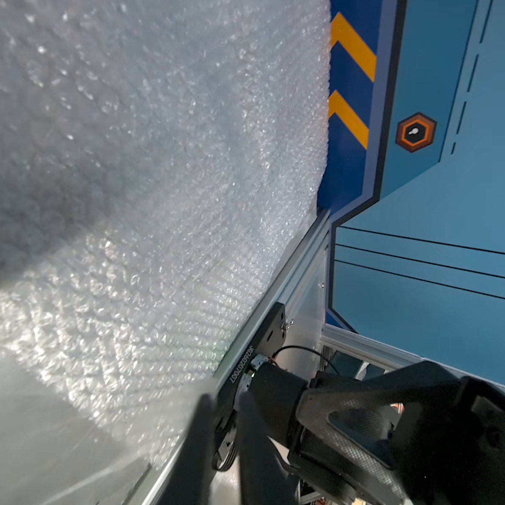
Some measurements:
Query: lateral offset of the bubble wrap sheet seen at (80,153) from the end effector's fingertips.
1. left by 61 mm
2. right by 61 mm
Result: 1. left by 61 mm
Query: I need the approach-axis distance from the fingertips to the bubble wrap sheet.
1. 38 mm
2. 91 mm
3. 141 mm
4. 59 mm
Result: 4. 59 mm
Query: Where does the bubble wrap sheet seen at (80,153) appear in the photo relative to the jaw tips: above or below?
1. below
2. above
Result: 2. above
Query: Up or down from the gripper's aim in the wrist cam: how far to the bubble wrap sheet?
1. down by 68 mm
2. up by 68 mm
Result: 2. up by 68 mm
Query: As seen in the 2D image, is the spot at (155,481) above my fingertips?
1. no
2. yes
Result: 1. no
